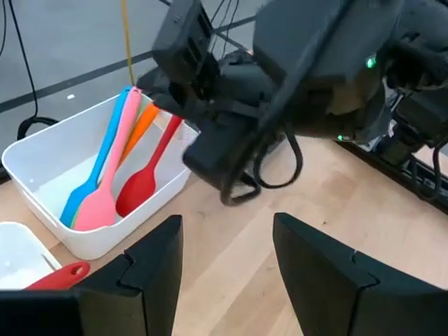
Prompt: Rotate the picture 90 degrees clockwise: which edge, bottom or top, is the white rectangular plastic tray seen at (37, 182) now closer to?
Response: Top

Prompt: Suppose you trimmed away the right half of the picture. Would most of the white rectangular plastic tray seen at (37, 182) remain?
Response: Yes

